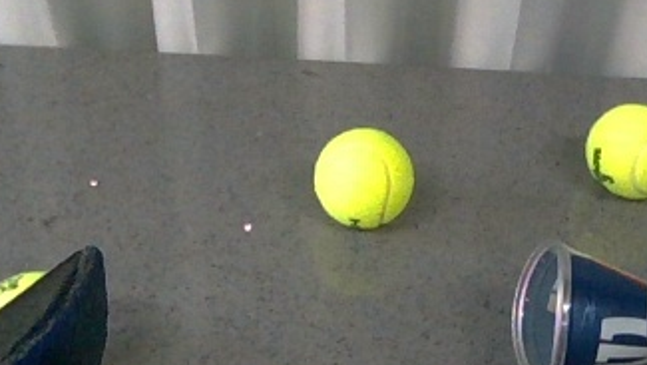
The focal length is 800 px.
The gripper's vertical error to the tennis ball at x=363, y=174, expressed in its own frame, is 8.9 inches down.
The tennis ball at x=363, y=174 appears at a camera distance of 20.6 inches.
